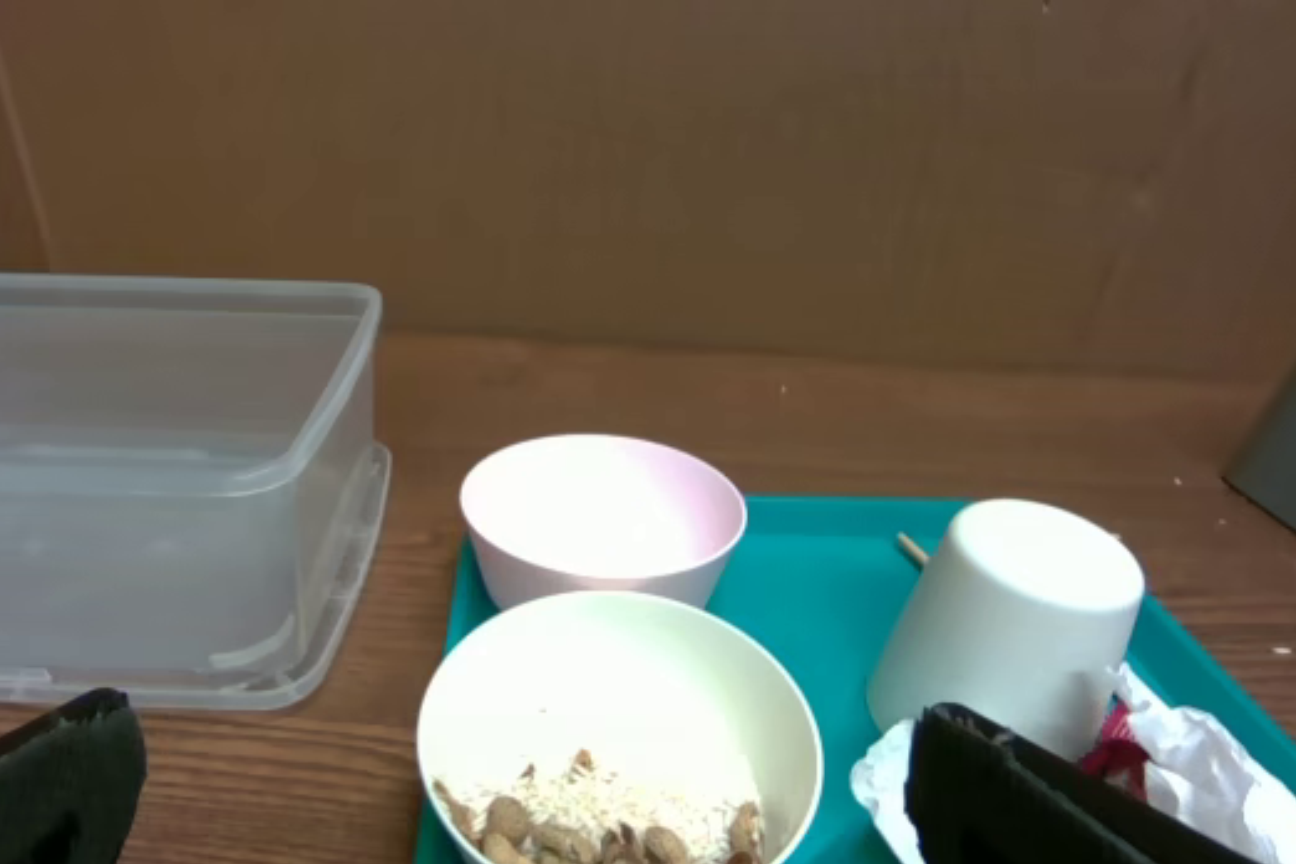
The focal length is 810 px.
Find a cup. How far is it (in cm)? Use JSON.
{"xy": [1014, 629], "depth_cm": 25.4}
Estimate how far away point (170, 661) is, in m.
0.309
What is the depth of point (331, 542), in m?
0.350
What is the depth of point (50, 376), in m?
0.451
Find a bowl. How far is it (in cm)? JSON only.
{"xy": [616, 674], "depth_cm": 29.0}
